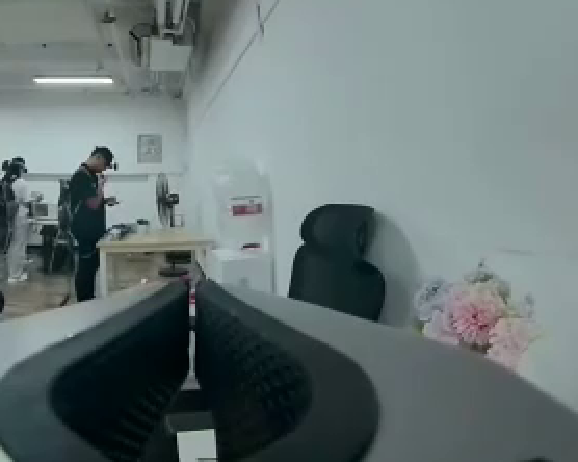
Prompt: Guess how far the spot at pixel x=400, y=59 is from the lens.
Response: Approx. 2.5 ft

Prompt: what depth is the spot at pixel x=292, y=182 at
Response: Approx. 5.0 ft

Prompt: Are the camera and the spot at pixel x=84, y=7 separated by more than 4 ft? Answer yes or no.
Response: Yes

Prompt: I want to know how far the spot at pixel x=55, y=167 is from the spot at pixel x=84, y=7.
Response: Approx. 8.7 ft

Prompt: So how far is the spot at pixel x=292, y=182 from the spot at pixel x=102, y=78?
Response: Approx. 13.1 ft

Prompt: Find the real distance, not the image one, between the spot at pixel x=142, y=115 and the spot at pixel x=221, y=75.
Response: Approx. 8.2 ft

